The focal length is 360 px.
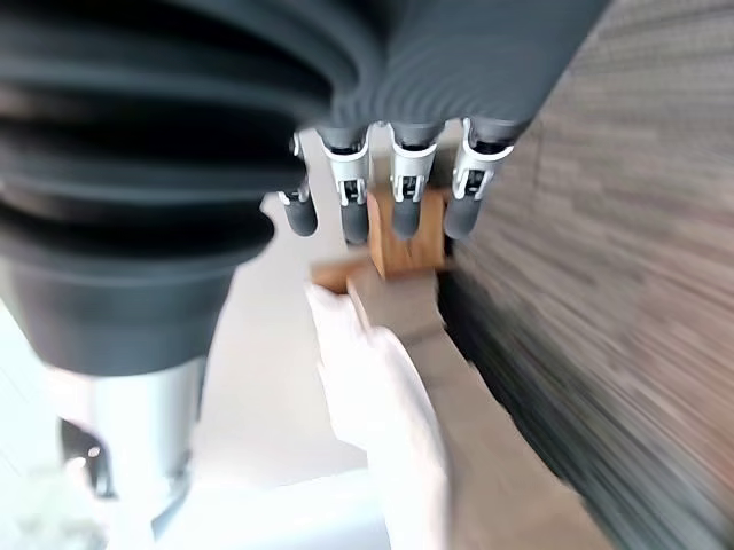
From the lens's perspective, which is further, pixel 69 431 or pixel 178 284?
pixel 69 431

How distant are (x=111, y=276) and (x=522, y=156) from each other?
117.6 centimetres

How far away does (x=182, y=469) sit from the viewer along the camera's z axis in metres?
0.143

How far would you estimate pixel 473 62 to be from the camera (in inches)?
2.74

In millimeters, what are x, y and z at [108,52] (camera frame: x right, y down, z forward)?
(-29, -28, 42)

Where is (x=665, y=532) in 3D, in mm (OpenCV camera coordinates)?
(670, 509, 762)

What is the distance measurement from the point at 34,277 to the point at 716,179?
0.827 metres

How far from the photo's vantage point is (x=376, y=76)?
0.067 m

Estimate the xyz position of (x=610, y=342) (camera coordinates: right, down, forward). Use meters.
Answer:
(0.597, 0.111, 0.839)

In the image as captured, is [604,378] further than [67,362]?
Yes

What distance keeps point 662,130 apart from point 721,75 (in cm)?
12.0

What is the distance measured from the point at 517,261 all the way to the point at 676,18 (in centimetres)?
67.1

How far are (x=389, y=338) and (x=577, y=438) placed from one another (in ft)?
1.911

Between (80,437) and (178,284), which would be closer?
(178,284)

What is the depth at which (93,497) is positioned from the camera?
0.612 feet

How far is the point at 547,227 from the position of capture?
98.3cm

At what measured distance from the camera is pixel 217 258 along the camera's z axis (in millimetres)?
70

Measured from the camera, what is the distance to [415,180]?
0.508 ft

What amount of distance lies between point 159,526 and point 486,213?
1.288 meters

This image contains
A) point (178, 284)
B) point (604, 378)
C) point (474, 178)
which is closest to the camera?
point (178, 284)

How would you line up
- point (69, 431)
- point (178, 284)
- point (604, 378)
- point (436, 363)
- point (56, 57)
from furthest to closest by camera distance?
point (436, 363) > point (604, 378) > point (69, 431) > point (178, 284) > point (56, 57)

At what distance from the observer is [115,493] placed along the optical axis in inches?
6.14

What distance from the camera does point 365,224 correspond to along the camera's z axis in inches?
7.35
